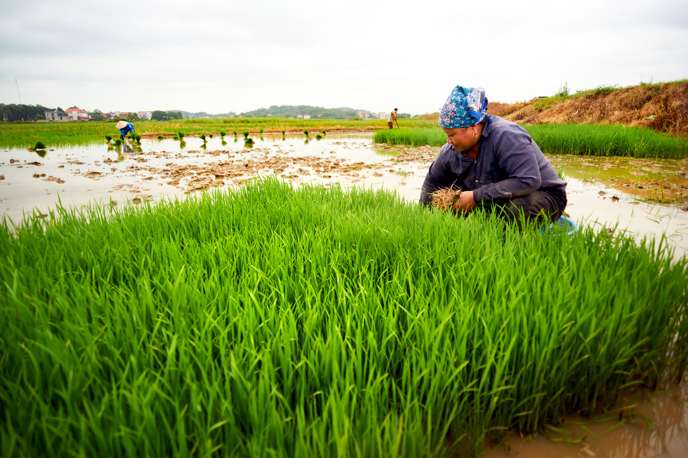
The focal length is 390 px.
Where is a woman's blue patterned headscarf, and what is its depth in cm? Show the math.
Location: (464, 108)
Opposite edges: (440, 122), (484, 95)
Apparent size = sqrt((484 - 440)**2 + (122 - 95)**2) = 52 px
True size ~ 24.0 cm
Depth = focal length * true size / apparent size = 390 * 24.0 / 52 = 180.0 cm
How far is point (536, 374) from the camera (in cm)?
95.0
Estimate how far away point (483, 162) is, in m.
1.900
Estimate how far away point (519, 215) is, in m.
1.819
